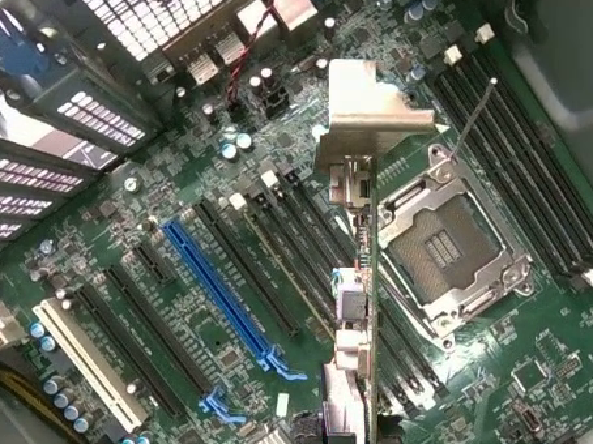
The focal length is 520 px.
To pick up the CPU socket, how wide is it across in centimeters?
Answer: 7.6 cm
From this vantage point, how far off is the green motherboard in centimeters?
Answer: 30.0 cm
